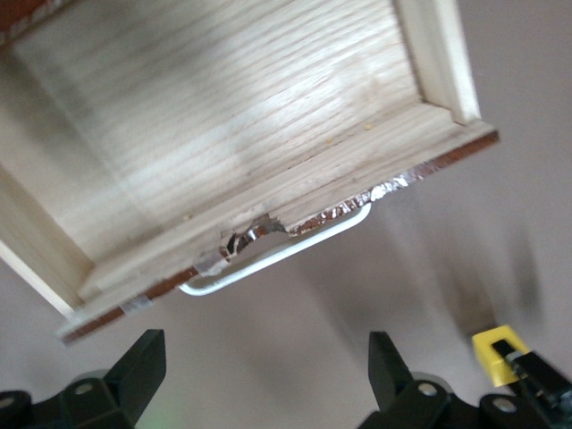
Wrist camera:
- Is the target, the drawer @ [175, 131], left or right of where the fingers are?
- Left
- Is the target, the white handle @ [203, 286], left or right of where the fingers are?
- Left
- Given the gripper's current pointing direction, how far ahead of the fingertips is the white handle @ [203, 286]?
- 14.5 cm
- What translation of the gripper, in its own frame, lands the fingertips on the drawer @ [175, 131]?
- Left 9.1 cm, up 12.6 cm, forward 15.5 cm
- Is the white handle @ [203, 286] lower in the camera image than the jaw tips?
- No
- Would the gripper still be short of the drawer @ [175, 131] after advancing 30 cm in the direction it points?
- No
